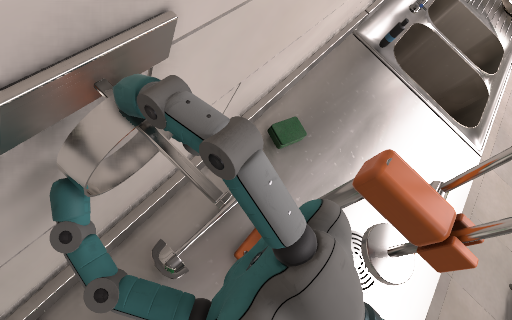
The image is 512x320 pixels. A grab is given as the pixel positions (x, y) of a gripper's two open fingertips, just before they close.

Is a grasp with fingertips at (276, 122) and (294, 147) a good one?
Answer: Yes

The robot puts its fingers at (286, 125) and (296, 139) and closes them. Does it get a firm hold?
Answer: No

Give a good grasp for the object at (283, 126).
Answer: [[282, 119], [300, 145]]

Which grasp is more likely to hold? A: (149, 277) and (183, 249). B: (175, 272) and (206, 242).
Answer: A

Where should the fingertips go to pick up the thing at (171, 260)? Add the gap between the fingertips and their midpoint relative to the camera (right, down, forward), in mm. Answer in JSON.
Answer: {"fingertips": [[154, 274], [177, 252]], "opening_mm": 56, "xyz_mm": [-168, 194, 617]}

